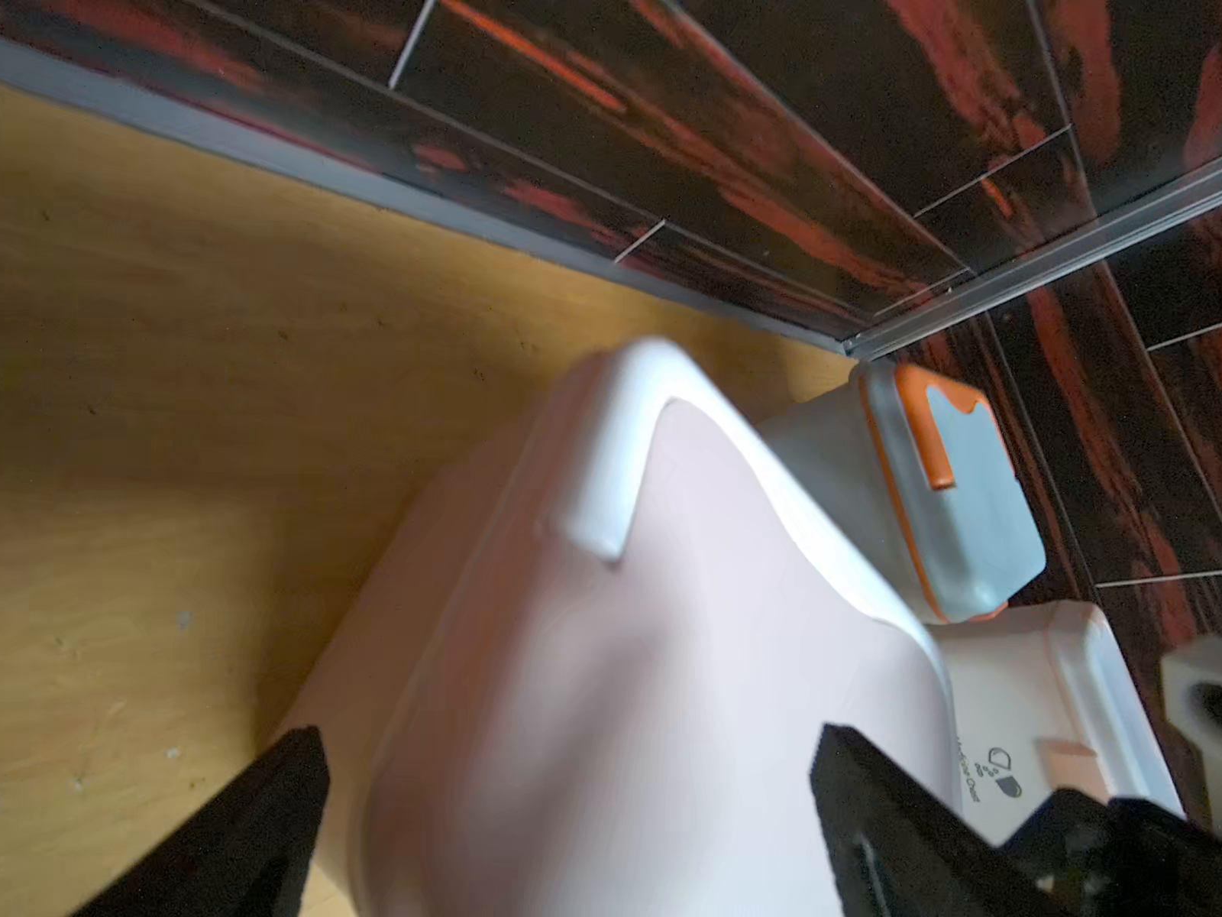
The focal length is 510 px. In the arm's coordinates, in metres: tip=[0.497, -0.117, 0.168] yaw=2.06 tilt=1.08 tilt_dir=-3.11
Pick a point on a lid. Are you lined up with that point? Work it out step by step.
Lid: at (972, 536)
Where the gripper would land if it went straight down: (315, 742)
Error right in the picture ≈ 0.315 m
Error up in the picture ≈ 0.101 m
Picture right, in the arm's axes = (cos(yaw), sin(yaw)) = (cos(2.06), sin(2.06)) = (-0.470, 0.883)
Picture up, in the arm's axes = (-sin(yaw), cos(yaw)) = (-0.883, -0.470)
Move = error right · picture right + error up · picture up = 0.315 · (-0.470, 0.883) + 0.101 · (-0.883, -0.470) = (-0.237, 0.231) m
Target = tip + move = (0.497, -0.117) + (-0.237, 0.231) = (0.260, 0.114) m
Distance to move = √((-0.237)² + 0.231²) = 0.331 m
Lined up (within 0.02 m)? 0.331 ≥ 0.02, so no
